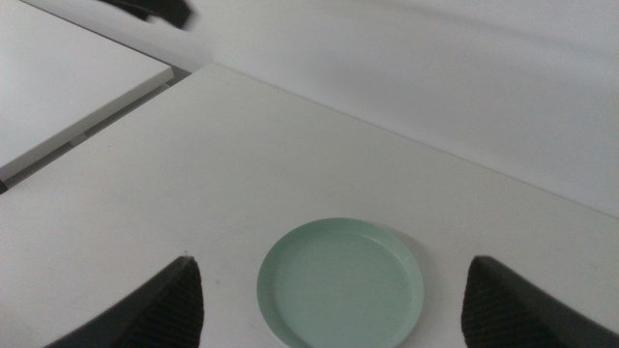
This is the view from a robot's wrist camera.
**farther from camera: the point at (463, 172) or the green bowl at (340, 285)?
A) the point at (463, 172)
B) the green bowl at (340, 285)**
A

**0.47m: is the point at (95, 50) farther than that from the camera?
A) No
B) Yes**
B

